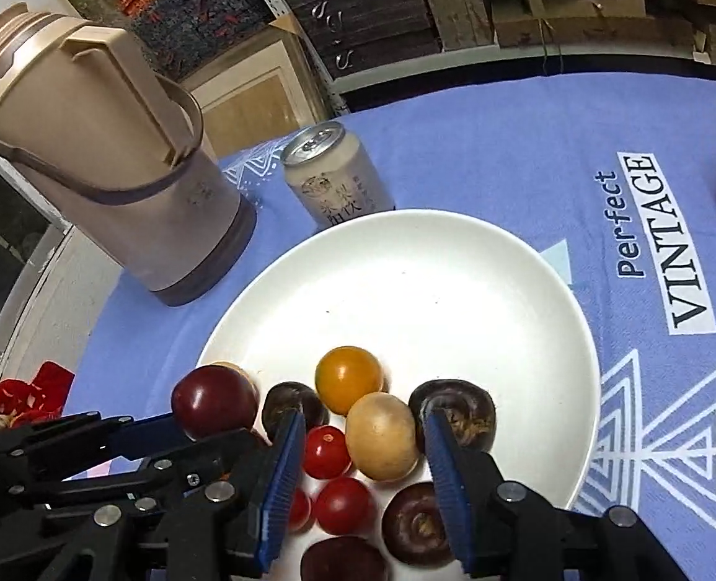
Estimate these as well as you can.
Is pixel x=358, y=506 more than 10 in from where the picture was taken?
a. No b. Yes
a. No
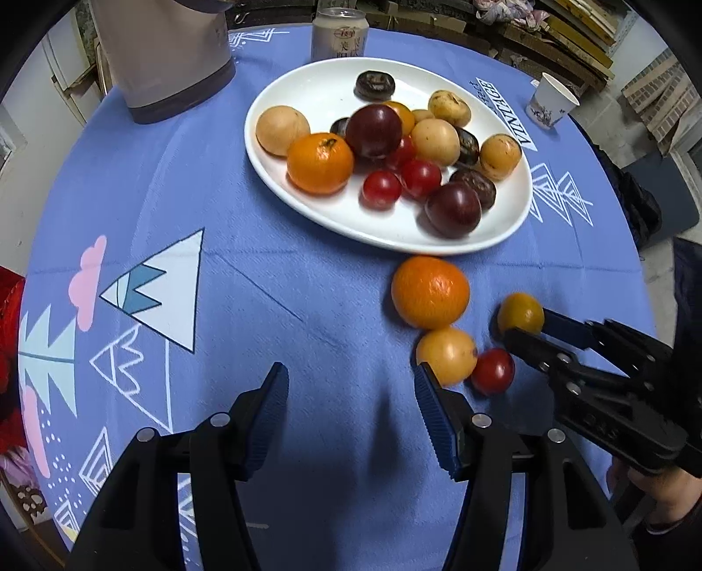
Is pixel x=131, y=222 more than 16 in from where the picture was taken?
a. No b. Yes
a. No
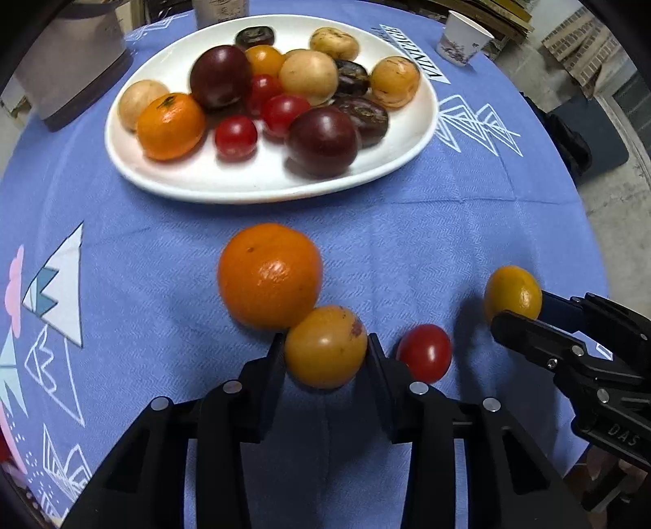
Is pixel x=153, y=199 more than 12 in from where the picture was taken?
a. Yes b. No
b. No
